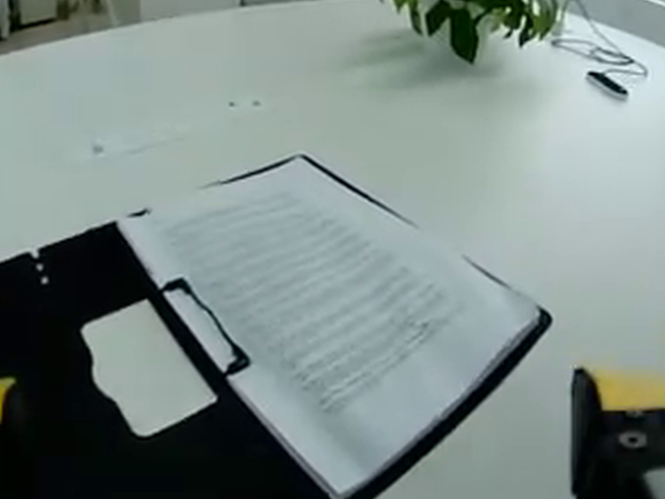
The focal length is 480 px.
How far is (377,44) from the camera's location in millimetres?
919

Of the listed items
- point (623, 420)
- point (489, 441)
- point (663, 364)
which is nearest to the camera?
point (623, 420)

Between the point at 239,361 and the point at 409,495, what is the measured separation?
0.14m

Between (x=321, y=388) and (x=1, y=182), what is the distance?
0.42 m

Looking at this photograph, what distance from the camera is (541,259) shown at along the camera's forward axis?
0.41 metres

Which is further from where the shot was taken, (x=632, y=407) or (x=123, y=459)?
(x=123, y=459)

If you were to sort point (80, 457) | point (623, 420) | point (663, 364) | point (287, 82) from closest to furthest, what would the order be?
point (623, 420), point (80, 457), point (663, 364), point (287, 82)

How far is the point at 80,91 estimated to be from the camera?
25.22 inches

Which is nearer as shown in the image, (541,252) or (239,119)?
(541,252)

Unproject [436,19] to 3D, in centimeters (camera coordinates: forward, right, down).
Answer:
(76.9, 19.4, -40.4)

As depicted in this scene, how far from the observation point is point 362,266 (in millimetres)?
379

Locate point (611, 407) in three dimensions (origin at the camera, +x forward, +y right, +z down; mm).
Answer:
(76, 53, 32)

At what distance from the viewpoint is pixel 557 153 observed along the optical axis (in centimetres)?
58.5

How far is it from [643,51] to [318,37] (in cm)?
115.2

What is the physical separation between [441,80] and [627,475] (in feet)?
2.60

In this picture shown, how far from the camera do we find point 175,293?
1.117 feet

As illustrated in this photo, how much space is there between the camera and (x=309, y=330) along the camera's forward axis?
0.32 meters

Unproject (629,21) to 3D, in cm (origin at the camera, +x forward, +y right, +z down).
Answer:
(176.3, 145.1, -100.0)

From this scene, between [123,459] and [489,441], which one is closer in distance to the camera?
[123,459]

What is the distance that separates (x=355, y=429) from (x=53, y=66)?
82.8 cm

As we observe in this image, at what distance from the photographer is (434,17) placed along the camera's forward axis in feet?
2.52

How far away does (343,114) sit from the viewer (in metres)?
0.63

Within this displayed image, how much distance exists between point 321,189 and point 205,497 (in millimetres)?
309
